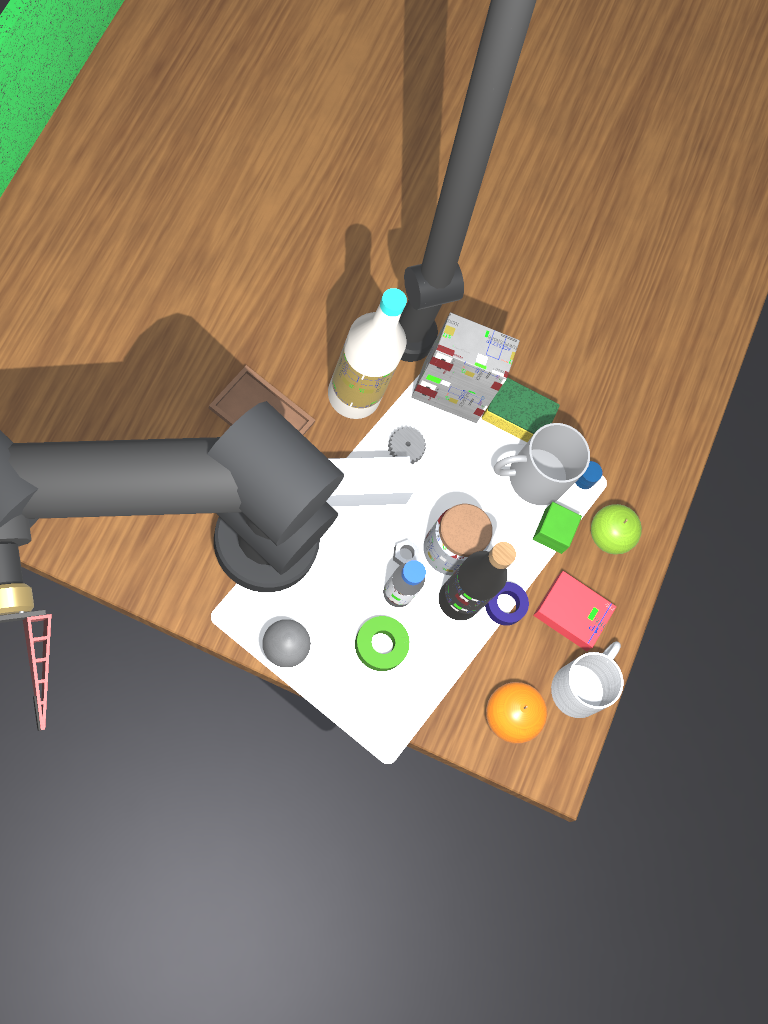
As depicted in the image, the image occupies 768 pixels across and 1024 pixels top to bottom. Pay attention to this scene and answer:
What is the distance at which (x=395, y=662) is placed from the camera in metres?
1.815

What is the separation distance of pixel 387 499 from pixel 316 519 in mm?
220

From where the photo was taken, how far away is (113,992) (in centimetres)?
247.2

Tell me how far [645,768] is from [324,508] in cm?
135.3

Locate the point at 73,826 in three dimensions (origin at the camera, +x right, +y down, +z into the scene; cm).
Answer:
(-57.8, 58.6, 254.5)

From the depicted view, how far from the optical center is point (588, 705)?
1785 millimetres

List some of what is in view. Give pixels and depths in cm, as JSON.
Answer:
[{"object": "bottle", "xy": [369, 358], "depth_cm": 174.9}]

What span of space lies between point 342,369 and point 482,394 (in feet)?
0.653

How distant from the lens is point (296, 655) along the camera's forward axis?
1758 mm

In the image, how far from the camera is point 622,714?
280.9 cm

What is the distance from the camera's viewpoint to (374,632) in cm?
182.2

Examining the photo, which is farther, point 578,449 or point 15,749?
point 15,749

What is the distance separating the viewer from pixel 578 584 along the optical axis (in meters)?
1.888

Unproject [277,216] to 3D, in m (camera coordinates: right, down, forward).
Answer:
(-0.156, -0.434, 2.006)

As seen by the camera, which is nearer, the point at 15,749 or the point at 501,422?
the point at 501,422

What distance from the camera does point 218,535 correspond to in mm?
1807

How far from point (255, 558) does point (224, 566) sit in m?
0.046

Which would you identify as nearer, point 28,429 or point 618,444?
point 28,429
